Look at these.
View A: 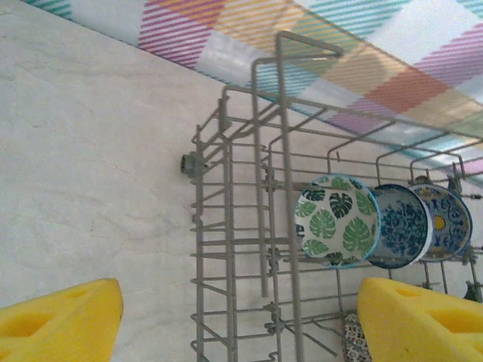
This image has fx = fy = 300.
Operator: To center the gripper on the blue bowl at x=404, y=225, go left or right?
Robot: right
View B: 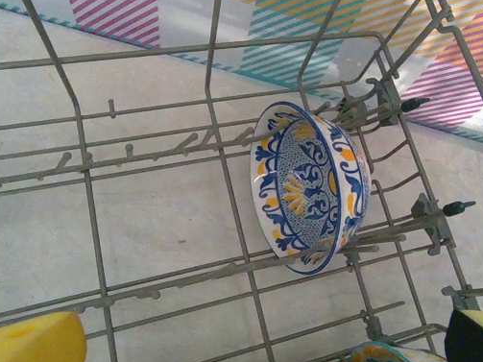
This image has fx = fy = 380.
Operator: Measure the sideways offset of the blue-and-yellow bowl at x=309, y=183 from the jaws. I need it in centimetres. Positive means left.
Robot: -3.8
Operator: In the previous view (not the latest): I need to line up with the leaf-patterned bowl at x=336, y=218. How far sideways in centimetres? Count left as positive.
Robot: -14.5
